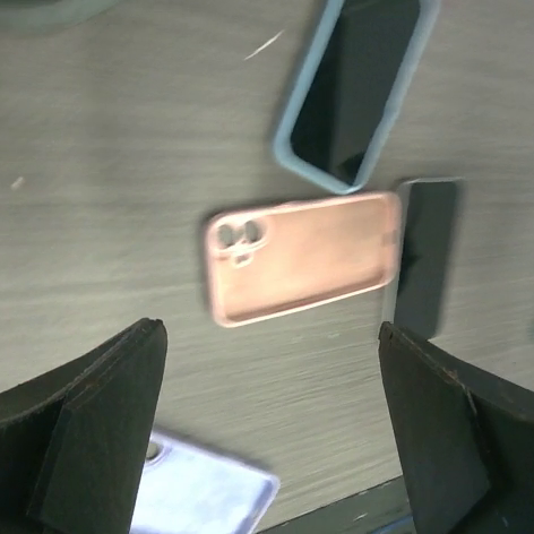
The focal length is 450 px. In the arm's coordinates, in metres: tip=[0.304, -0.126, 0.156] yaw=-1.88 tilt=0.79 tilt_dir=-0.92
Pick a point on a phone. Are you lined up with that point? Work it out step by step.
Phone: at (367, 45)
Spot straight below the gripper: (156, 252)
Error right in the picture ≈ 0.141 m
Error up in the picture ≈ 0.126 m
Picture right, in the arm's axes = (cos(yaw), sin(yaw)) = (cos(-1.88), sin(-1.88)) = (-0.304, -0.953)
Picture up, in the arm's axes = (-sin(yaw), cos(yaw)) = (0.953, -0.304)
Move = error right × picture right + error up × picture up = 0.141 × (-0.304, -0.953) + 0.126 × (0.953, -0.304) = (0.077, -0.173) m
New position = tip + move = (0.304, -0.126) + (0.077, -0.173) = (0.381, -0.299) m
Distance to move = √(0.077² + (-0.173)²) = 0.189 m
Lined up (within 0.02 m)? 0.189 ≥ 0.02, so no
